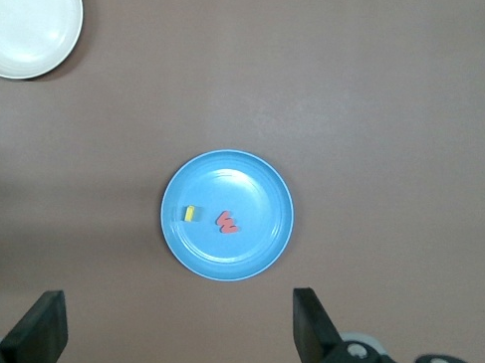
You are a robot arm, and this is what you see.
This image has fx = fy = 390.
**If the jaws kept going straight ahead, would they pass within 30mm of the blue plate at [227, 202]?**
no

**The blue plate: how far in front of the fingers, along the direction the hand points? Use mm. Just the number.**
424

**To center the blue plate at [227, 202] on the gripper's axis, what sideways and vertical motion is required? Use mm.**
right: 48 and down: 63

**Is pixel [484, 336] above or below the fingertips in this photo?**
below

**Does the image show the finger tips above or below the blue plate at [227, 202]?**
below

